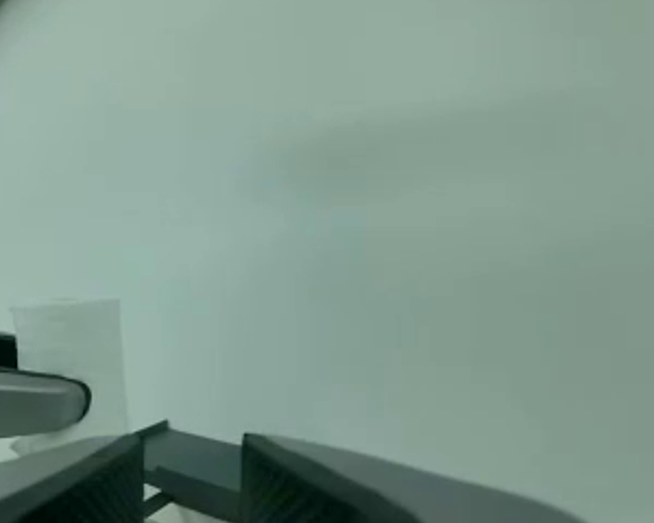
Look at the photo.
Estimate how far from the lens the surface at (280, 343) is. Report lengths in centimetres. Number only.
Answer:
28.6
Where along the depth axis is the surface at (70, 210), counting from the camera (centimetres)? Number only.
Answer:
36.6
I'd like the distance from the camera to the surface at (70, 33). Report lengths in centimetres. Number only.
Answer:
44.9
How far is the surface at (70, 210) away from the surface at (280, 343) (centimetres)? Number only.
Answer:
35.8
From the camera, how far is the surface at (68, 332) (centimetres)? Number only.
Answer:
12.9
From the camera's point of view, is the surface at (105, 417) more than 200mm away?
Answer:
No
